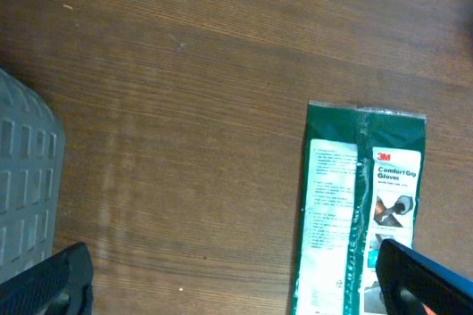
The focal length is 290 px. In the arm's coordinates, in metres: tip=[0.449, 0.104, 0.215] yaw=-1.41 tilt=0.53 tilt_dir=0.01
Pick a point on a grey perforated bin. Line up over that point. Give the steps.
Grey perforated bin: at (6, 128)
Spot straight below the gripper: (217, 199)
Error right in the picture ≈ -0.150 m
Error up in the picture ≈ 0.057 m
Picture right, in the arm's axes = (cos(yaw), sin(yaw)) = (cos(-1.41), sin(-1.41)) = (0.160, -0.987)
Picture up, in the arm's axes = (-sin(yaw), cos(yaw)) = (0.987, 0.160)
Move = error right · picture right + error up · picture up = -0.150 · (0.160, -0.987) + 0.057 · (0.987, 0.160) = (0.032, 0.157) m
Goal = tip + move = (0.449, 0.104) + (0.032, 0.157) = (0.481, 0.261) m
Length of the move = √(0.032² + 0.157²) = 0.160 m
Lined up before moving (within 0.02 m)? 0.160 ≥ 0.02, so no
